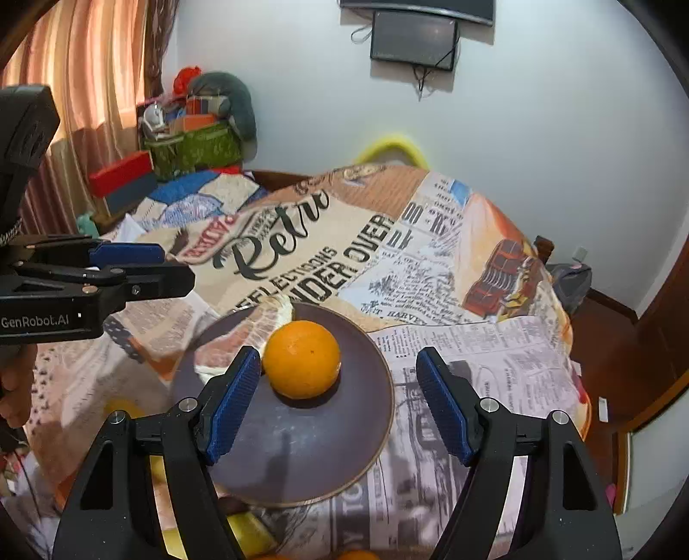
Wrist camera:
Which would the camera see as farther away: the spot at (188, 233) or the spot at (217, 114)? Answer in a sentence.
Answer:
The spot at (217, 114) is further.
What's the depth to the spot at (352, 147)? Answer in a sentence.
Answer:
The depth is 133.2 cm.
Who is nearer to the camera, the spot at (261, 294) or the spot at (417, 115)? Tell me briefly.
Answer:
The spot at (261, 294), it seems.
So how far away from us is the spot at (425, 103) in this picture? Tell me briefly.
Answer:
Looks like 103.4 cm.
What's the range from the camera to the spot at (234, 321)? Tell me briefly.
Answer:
25.2 cm, roughly.
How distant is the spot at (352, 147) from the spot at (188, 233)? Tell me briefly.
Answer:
Around 121.7 cm, point to point.
